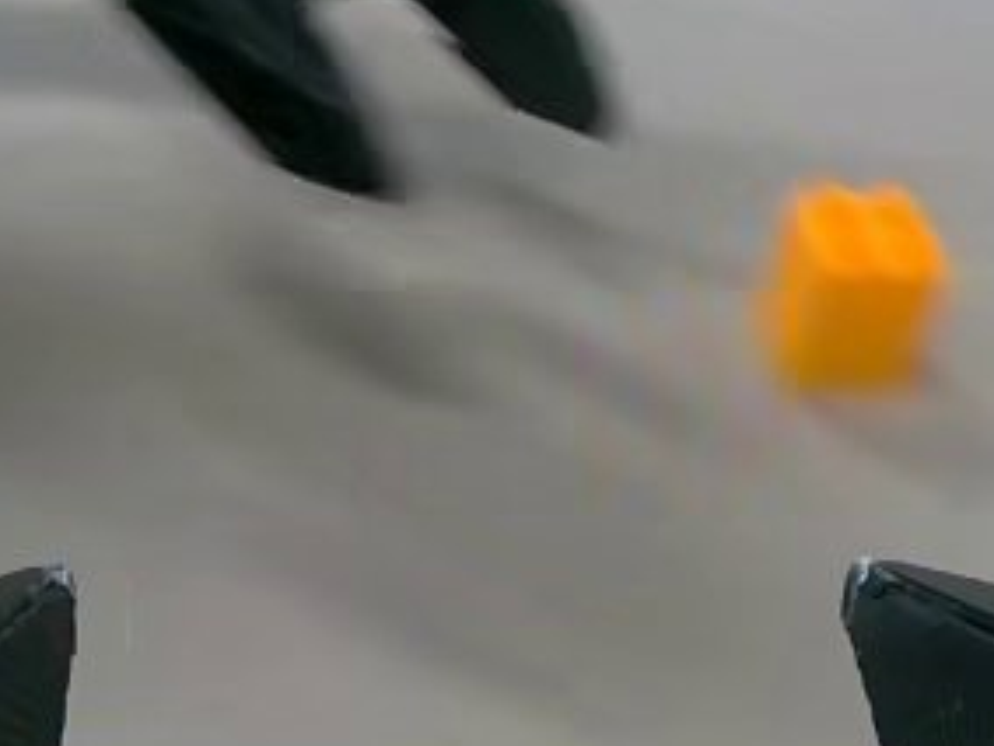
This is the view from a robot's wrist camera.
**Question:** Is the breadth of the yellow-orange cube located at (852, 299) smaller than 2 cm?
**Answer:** nope

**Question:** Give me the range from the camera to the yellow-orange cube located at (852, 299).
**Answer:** 32.0 cm

